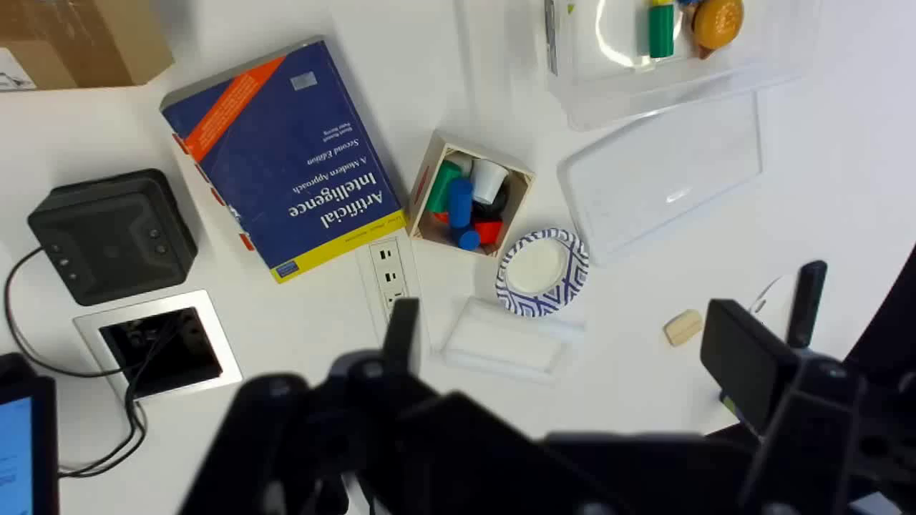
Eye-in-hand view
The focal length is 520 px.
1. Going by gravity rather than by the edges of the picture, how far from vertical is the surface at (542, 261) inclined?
~89 degrees.
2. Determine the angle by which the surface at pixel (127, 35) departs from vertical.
~11 degrees.
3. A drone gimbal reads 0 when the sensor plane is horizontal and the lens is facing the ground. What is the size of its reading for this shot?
~32 degrees.
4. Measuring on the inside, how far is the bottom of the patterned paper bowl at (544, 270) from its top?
~3.0 cm.
